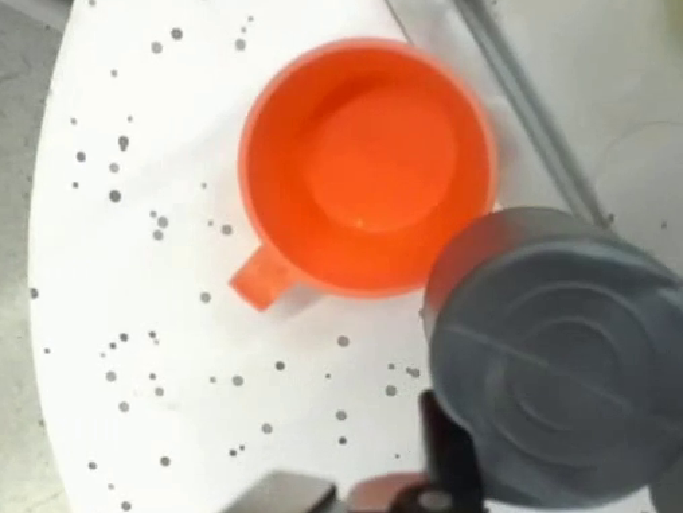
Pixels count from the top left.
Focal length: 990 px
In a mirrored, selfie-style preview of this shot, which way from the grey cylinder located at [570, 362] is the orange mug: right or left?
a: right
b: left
a
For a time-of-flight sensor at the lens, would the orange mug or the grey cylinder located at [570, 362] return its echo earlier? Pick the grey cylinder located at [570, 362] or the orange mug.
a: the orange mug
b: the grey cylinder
b
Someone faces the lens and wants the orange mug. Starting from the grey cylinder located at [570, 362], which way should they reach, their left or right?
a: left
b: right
b
